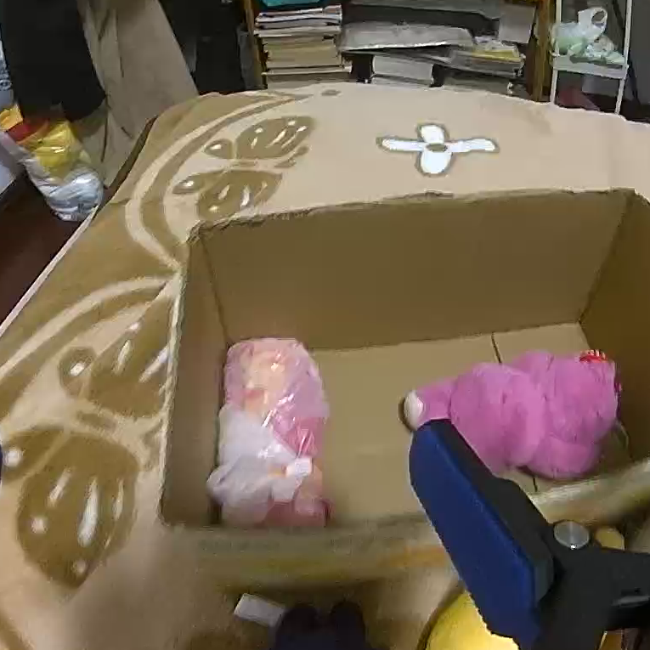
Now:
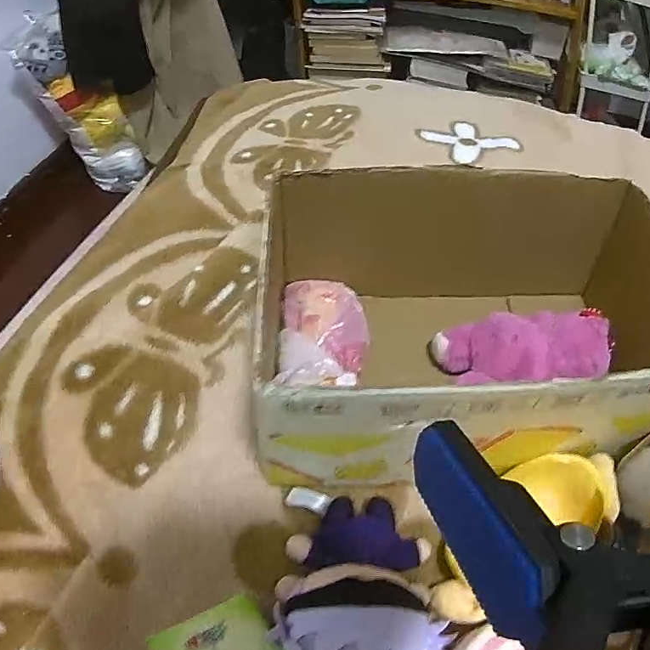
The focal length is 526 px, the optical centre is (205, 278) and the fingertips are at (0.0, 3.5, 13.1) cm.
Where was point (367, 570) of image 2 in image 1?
out of view
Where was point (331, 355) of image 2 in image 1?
[280, 438]
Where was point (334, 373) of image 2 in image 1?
[283, 461]
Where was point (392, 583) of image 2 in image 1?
out of view
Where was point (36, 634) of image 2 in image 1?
out of view
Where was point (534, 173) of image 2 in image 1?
[518, 194]
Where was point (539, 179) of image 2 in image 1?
[524, 200]
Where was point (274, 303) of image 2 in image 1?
[212, 376]
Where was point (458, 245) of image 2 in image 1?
[429, 286]
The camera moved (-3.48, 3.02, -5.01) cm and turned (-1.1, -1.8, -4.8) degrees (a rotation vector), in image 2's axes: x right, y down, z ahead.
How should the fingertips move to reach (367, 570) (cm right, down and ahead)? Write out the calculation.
Match in image 1: out of view, so can't triangulate
Estimated depth ≈ 20.2 cm
Right of the camera ≈ 7.3 cm
Down from the camera ≈ 13.1 cm
Offset = (right, down, depth) - fingertips = (7.3, 13.1, 20.2) - (0.0, 3.5, 13.1) = (7.3, 9.6, 7.1) cm
Would the fingertips close on that exact spot? no
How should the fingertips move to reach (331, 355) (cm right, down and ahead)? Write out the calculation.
Match in image 1: (280, 438)
Lens distortion: small
Corrected for the turn = (280, 438) rotated by (1.1, 1.8, 4.8) degrees = (283, 434)
Shift in y = 434 - 355 = 79 px
Pixels from centre = 434 - 278 = 156 px
Depth = (focal length × move down - pixels from centre × move ahead) / shift = (526 × 3.02 - 156 × (-5.01)) / 79 = (1588.52 - (-781.56)) / 79 = 2370.08 / 79 = 30.0 cm
Right of the camera ≈ 7.4 cm
Down from the camera ≈ 4.5 cm
Offset = (right, down, depth) - fingertips = (7.4, 4.5, 30.0) - (0.0, 3.5, 13.1) = (7.4, 1.0, 16.9) cm
Would the fingertips close on that exact spot? no
